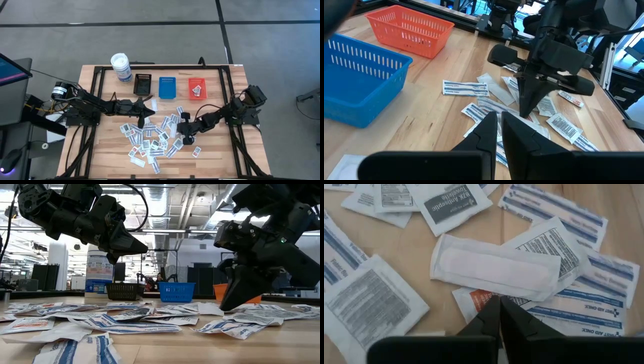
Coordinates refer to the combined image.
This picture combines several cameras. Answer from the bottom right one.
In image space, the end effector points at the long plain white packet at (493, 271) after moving up.
